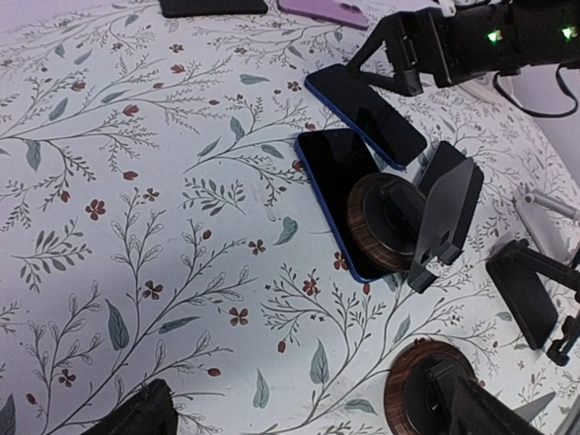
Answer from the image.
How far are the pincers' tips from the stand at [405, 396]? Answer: My estimate: 6.3 in.
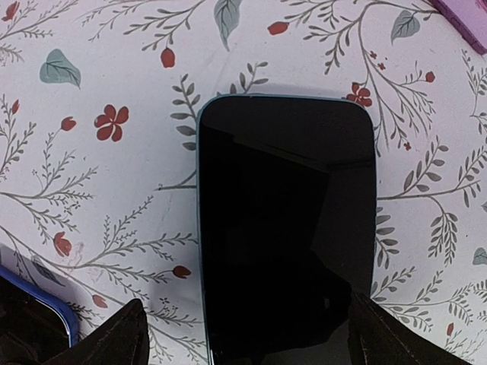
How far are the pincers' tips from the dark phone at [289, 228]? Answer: My estimate: 1.5 in.
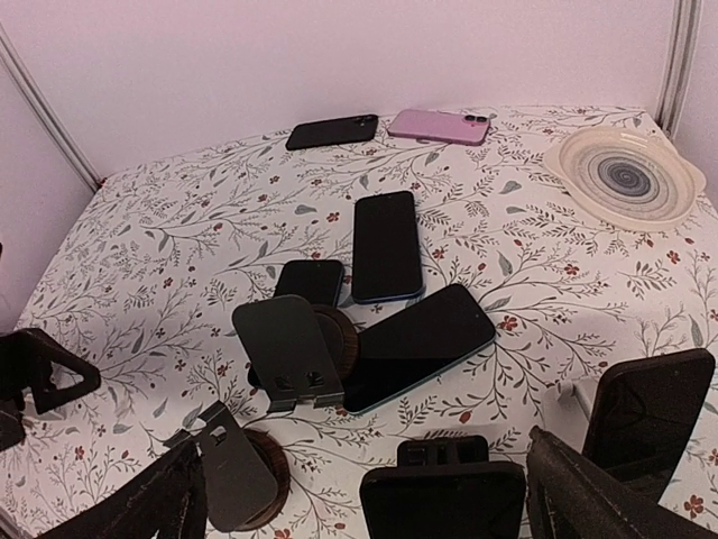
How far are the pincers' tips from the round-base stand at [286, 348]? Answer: My estimate: 8.0 in.
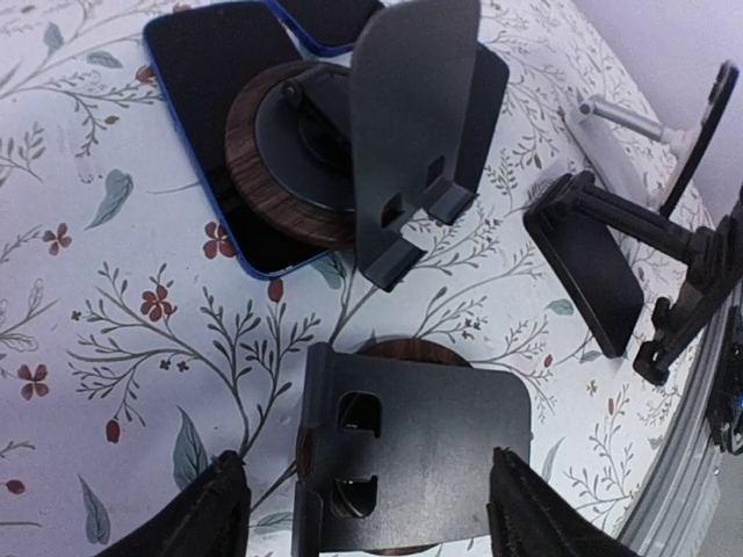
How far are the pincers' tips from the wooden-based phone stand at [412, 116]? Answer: My estimate: 4.1 in.
